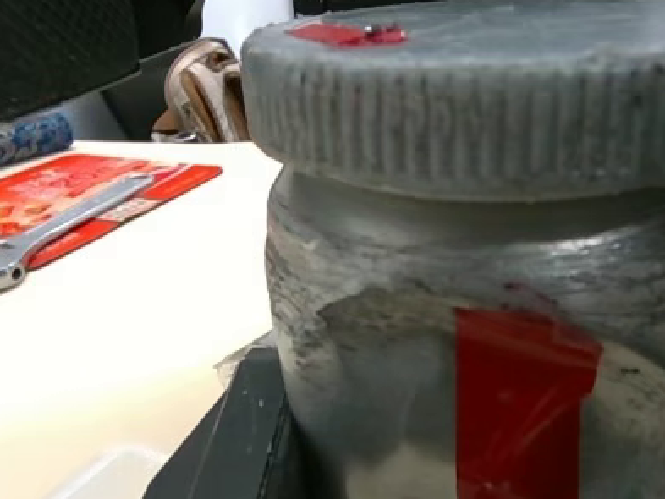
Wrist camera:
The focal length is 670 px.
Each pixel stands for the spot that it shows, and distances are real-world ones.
Prompt: Please give distance of the spot at column 136, row 205 from the spot at column 22, row 109.
Response: roughly 616 millimetres

Prompt: Tell me how far into the scene the spot at column 136, row 205 sits, measured from the camera.
Response: Estimated at 680 millimetres.

Prompt: Say which is more distant from the camera: the spot at column 92, row 202 or the spot at column 22, row 109.
Response: The spot at column 92, row 202 is the more distant one.

Prompt: Tell me the distance between the camera and the spot at column 329, row 396.
Response: Its depth is about 65 millimetres.

Prompt: Tell me the distance from the viewpoint to the spot at column 313, row 215.
Response: 61 millimetres.

